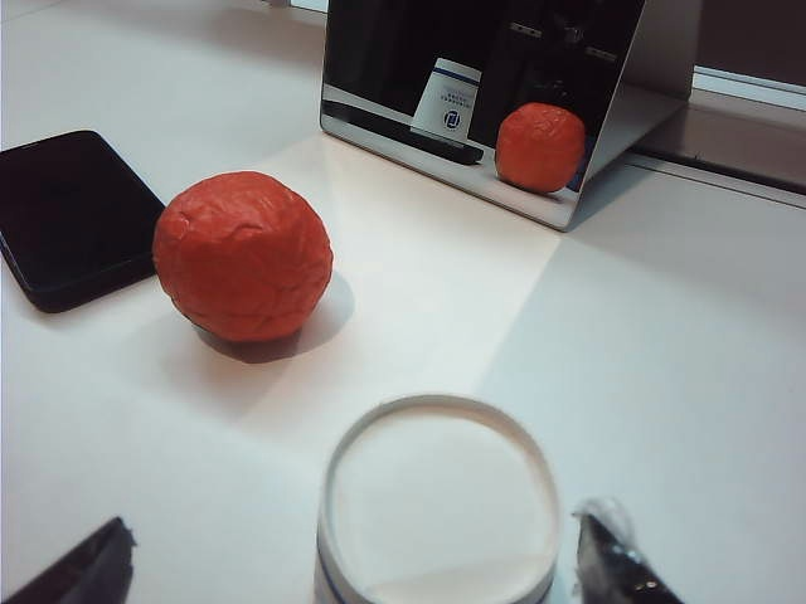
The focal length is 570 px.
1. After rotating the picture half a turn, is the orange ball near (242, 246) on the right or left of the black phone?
left
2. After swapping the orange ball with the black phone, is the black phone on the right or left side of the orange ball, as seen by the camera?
right
